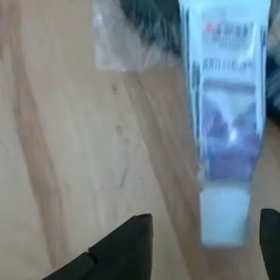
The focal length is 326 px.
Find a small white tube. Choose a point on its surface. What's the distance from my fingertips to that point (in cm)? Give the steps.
Where the fingertips would meet: pixel (204, 221), depth ~ 11.0 cm
Small white tube: pixel (224, 110), depth ~ 11.1 cm
Ahead = object depth - fingertip depth = 11.1 - 11.0 = 0.1 cm
Right of the fingertips ~ 0.7 cm
Down from the fingertips ~ -3.7 cm
Total distance = sqrt(ahead**2 + right**2 + down**2) = sqrt(0.1**2 + 0.7**2 + (-3.7)**2) = 3.8 cm
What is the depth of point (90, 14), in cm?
14.1
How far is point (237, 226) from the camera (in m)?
0.106
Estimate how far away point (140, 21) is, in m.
0.132
